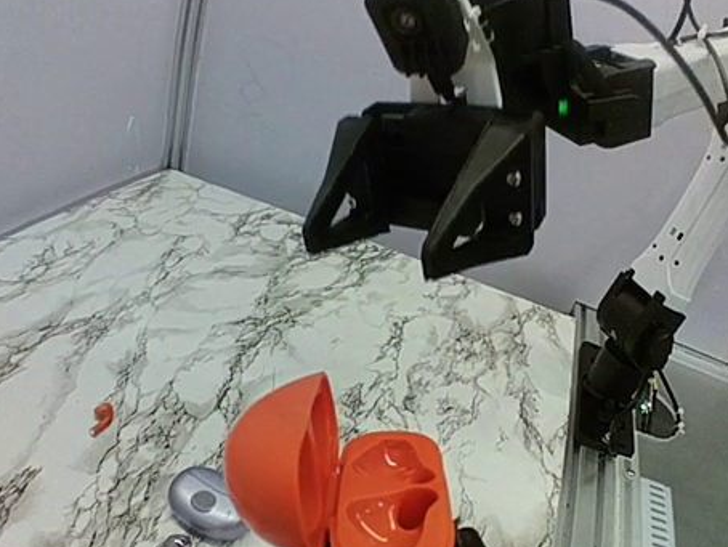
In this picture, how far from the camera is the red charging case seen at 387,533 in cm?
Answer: 8.0cm
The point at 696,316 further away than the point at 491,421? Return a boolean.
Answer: true
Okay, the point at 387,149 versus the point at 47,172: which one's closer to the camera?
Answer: the point at 387,149
